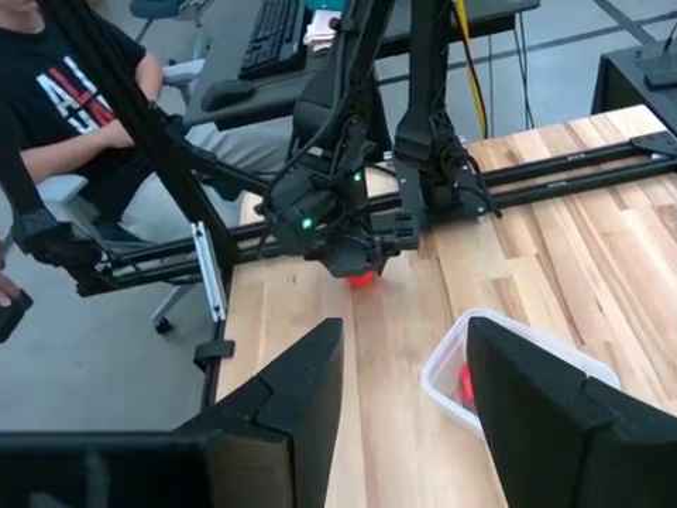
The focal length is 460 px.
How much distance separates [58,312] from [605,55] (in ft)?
7.67

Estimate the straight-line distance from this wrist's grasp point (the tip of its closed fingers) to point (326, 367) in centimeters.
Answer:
3.6

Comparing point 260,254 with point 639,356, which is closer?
point 639,356

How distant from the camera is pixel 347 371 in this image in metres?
0.60

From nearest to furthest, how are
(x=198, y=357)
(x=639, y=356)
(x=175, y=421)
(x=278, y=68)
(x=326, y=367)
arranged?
(x=326, y=367), (x=639, y=356), (x=198, y=357), (x=278, y=68), (x=175, y=421)

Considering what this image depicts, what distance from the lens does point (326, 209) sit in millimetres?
509

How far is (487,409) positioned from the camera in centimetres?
9.1

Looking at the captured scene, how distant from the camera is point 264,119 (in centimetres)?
104.0

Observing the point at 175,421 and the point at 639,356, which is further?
the point at 175,421

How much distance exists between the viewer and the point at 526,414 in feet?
0.24

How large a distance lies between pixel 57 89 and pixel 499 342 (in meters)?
1.54

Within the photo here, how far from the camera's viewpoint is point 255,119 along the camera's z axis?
103.9cm

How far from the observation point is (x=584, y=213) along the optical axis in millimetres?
676

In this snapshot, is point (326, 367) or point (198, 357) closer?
point (326, 367)

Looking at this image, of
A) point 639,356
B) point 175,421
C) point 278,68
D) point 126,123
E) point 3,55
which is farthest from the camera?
point 175,421

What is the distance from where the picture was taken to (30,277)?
233.9 cm

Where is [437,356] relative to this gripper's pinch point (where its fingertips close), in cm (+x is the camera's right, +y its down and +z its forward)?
(9.4, 9.5, 39.2)

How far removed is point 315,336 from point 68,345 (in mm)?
2211

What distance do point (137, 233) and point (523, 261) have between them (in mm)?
1099

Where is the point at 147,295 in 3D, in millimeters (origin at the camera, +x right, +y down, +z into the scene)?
(-833, 182, 2045)

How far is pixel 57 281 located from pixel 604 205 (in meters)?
2.38

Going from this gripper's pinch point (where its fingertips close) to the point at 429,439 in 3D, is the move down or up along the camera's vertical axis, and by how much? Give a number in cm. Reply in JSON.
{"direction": "down", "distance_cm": 19.4}

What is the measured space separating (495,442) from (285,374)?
45 millimetres

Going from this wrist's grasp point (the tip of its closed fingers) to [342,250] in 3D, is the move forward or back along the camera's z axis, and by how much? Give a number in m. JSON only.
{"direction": "forward", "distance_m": 0.448}

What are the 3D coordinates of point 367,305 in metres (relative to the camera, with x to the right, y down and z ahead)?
(0.043, 0.075, 0.660)

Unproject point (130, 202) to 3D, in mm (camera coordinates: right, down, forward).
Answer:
(-608, -151, 1374)

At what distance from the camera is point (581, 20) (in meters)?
2.70
